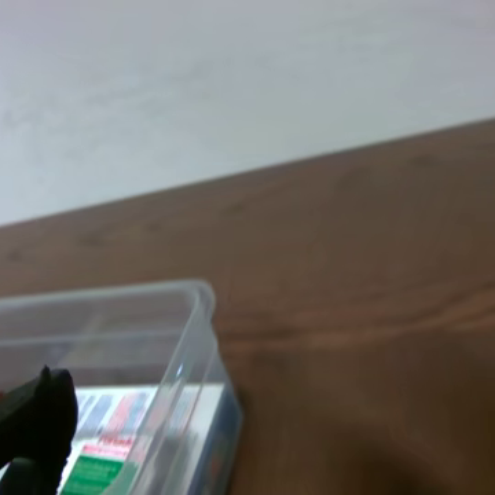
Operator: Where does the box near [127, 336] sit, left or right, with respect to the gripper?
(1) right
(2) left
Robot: 2
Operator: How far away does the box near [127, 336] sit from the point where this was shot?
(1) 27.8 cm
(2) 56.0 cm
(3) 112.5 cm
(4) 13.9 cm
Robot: 1
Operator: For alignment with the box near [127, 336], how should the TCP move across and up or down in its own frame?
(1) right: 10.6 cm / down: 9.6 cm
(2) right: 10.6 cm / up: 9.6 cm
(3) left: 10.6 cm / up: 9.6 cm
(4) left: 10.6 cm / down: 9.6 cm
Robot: 4
